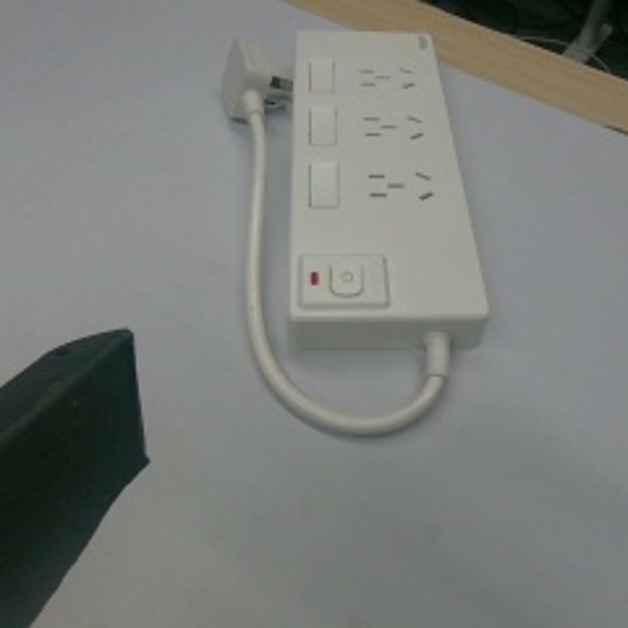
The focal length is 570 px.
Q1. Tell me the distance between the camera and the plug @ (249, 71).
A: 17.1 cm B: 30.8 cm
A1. B

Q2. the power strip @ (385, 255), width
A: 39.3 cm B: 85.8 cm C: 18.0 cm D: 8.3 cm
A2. D

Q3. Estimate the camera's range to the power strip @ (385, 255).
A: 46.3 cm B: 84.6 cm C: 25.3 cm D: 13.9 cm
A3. C

